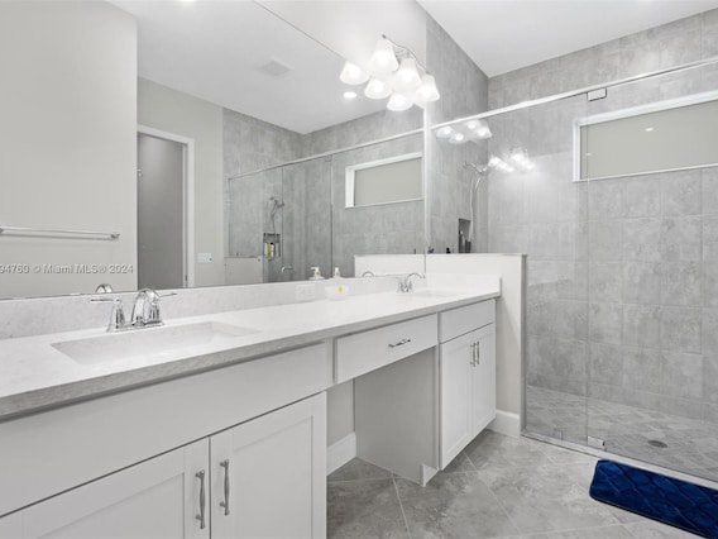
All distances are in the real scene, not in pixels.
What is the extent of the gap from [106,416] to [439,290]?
2.00 metres

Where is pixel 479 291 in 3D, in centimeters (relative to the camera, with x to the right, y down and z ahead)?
(71, 13, 223)

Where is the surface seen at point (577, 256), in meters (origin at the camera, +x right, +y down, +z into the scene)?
(1.31, -0.08, 2.25)

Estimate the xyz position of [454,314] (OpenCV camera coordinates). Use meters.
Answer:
(0.45, 0.21, 1.79)

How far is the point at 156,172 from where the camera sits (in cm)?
128

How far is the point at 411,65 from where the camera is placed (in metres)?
2.38

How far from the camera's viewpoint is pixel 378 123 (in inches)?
88.0

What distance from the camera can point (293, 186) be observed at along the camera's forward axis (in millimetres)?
1746

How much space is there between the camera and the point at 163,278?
1296 millimetres

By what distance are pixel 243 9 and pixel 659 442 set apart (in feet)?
9.49

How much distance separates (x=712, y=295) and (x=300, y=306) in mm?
2272

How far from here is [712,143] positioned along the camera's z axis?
6.95 ft

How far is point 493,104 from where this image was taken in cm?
342

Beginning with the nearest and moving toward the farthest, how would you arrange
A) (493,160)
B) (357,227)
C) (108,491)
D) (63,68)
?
(108,491) → (63,68) → (357,227) → (493,160)

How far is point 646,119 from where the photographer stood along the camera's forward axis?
240 centimetres

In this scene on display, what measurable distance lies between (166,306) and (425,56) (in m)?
2.38

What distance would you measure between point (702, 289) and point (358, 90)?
2253mm

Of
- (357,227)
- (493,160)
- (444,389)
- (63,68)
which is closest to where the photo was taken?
(63,68)

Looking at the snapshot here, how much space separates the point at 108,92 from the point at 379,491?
1812mm

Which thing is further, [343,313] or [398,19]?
[398,19]

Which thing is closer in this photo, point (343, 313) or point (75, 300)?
point (75, 300)

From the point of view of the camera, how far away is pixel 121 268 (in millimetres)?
1195

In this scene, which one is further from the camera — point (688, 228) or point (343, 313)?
point (688, 228)
